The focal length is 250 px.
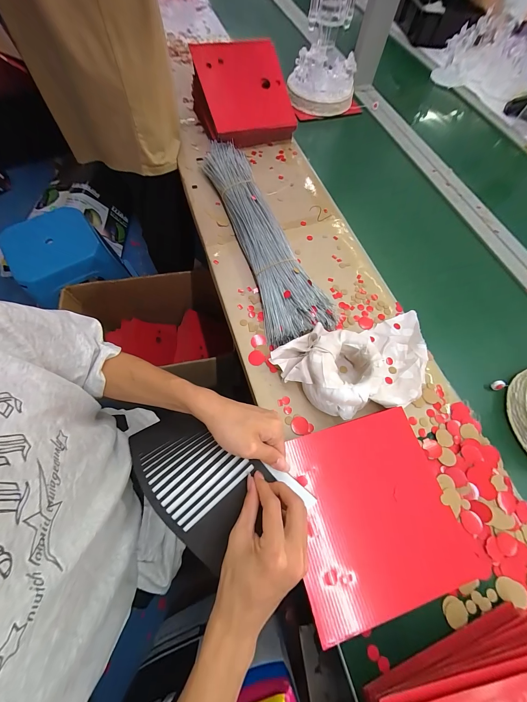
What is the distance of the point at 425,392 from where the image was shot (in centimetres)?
44.0

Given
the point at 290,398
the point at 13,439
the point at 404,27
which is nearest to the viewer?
the point at 13,439

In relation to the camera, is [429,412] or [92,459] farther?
[429,412]

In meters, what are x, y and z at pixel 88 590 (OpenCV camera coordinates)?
(-0.150, 0.206, 0.217)

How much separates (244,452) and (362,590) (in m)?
0.230

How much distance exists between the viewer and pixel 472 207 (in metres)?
0.663

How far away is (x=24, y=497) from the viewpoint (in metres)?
0.168

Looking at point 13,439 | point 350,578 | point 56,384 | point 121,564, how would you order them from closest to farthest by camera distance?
point 13,439, point 56,384, point 121,564, point 350,578

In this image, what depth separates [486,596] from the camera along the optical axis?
0.339 metres

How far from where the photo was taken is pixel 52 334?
0.281 meters

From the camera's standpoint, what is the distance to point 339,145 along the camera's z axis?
858mm

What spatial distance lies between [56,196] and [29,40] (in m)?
1.096

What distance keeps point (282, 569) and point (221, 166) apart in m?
0.741

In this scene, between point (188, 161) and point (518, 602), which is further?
point (188, 161)

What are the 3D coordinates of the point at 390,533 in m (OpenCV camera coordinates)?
(0.166, 0.237, 0.328)

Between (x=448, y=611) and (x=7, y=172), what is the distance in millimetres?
2855

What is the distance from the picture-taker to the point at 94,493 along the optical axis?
9.76 inches

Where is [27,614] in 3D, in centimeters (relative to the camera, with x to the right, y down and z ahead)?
(-14.0, 15.6, 15.0)

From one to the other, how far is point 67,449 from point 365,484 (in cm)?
35.7

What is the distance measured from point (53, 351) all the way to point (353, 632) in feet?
1.530

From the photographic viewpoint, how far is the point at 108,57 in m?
0.468

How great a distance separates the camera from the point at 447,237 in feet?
2.740
